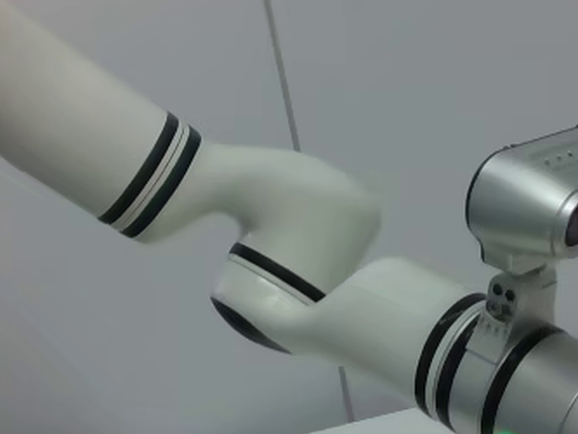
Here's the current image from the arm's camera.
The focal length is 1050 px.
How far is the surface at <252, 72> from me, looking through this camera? Approximately 81.4 centimetres
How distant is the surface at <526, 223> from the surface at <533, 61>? Approximately 44.3 centimetres
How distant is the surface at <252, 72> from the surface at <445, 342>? Approximately 40.3 centimetres
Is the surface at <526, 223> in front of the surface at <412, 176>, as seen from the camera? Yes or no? Yes
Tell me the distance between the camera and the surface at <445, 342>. Approximately 46.0 centimetres
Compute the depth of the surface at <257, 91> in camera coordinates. Approximately 81.6 centimetres
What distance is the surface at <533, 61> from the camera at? Approximately 82.3 centimetres
